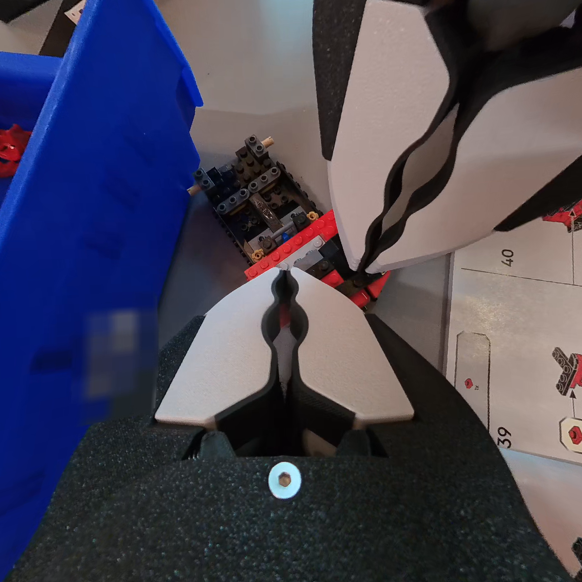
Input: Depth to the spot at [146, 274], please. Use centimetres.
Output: 14.5 cm
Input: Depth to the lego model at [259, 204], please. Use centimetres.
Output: 17.0 cm
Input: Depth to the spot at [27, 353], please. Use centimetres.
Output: 8.4 cm
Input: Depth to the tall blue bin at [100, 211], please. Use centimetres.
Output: 10.3 cm
